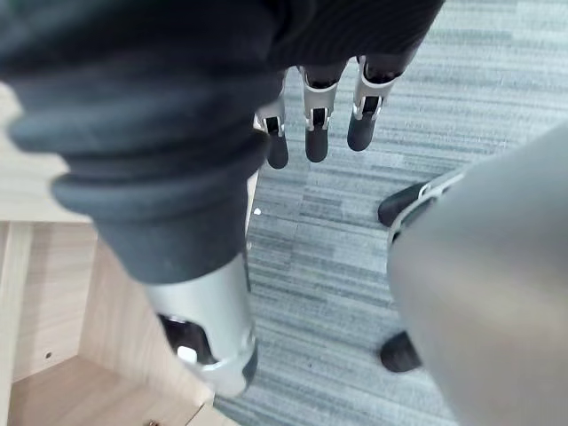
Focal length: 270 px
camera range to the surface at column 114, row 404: 0.531 m
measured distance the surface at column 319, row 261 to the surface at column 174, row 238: 0.558 m
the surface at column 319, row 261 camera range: 0.590 m
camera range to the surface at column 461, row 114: 0.524 m
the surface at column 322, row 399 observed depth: 0.581 m
